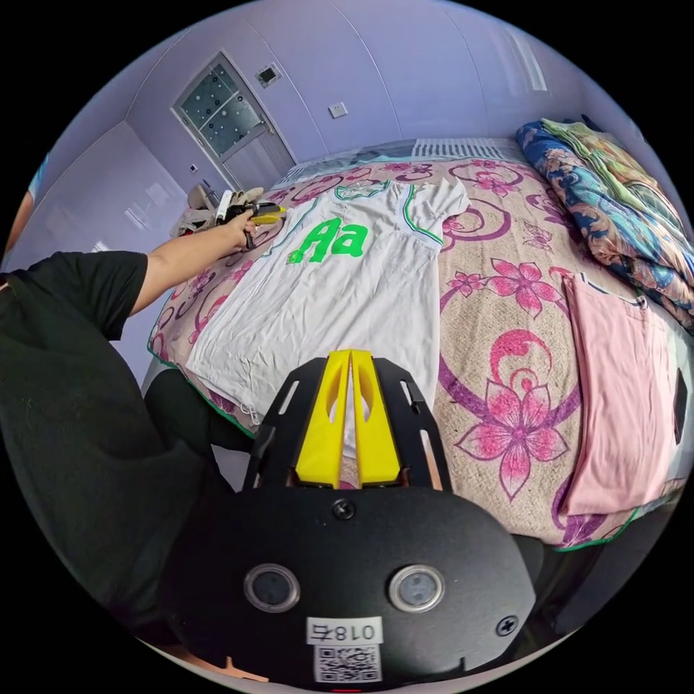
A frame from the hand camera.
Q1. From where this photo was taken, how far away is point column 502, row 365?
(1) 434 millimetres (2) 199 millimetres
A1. (2)

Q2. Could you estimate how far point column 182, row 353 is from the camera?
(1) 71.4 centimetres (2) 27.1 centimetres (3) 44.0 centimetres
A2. (3)

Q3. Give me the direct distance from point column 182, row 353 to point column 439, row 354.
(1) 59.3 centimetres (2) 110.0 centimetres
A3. (1)

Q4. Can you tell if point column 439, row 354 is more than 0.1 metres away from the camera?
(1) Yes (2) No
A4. (1)

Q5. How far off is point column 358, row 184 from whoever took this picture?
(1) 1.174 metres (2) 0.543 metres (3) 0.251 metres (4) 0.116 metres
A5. (2)

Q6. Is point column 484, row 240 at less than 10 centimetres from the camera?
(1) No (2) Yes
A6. (1)

